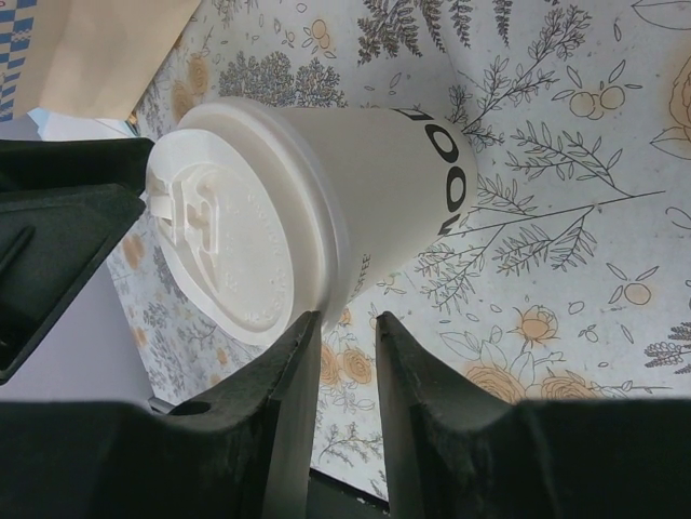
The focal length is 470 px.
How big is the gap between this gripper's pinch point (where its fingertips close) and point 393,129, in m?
0.079

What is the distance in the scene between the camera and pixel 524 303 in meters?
0.220

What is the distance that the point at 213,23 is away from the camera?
32.7cm

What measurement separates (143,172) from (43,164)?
0.038 metres

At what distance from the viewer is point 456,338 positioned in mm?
257

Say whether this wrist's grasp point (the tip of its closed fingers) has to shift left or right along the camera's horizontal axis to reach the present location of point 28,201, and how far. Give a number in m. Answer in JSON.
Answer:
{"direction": "left", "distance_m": 0.102}

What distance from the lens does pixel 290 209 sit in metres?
0.133

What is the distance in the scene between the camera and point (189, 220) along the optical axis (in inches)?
6.59

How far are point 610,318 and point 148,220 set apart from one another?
1.554 feet

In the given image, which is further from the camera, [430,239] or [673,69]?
[430,239]

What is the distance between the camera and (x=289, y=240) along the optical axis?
13.3 cm

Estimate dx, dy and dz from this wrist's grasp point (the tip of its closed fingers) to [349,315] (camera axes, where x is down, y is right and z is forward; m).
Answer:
(0.018, 0.002, 0.169)

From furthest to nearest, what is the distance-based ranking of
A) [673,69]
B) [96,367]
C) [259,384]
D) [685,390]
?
[96,367] > [685,390] > [673,69] > [259,384]

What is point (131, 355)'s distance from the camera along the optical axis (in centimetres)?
74.7

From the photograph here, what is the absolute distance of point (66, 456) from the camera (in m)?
0.031

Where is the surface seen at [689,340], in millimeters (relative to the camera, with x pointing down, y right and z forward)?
(31, 131, 175)

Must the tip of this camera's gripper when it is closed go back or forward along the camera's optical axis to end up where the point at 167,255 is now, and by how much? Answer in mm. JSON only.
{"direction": "forward", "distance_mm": 34}

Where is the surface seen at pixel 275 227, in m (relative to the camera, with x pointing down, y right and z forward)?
(-0.009, -0.020, 0.134)

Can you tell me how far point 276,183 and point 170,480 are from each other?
102mm

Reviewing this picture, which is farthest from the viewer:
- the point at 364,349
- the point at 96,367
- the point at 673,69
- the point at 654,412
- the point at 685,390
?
the point at 96,367

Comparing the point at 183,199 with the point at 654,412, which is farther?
the point at 183,199

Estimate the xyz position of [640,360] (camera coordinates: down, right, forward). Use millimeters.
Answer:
(42, 122, 189)

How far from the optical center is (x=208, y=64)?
34.7 centimetres

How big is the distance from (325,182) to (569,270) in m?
0.124

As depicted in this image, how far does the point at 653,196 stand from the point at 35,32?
1.169ft

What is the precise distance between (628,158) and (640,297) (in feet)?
0.180

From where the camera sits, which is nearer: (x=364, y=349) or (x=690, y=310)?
(x=690, y=310)
